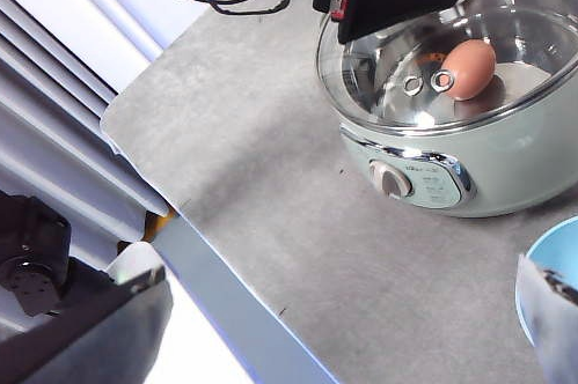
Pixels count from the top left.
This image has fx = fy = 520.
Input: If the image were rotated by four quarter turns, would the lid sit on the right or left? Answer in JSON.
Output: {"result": "right"}
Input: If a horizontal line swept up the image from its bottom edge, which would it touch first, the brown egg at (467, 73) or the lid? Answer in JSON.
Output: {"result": "the brown egg"}
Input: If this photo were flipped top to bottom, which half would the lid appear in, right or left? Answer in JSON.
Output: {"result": "right"}
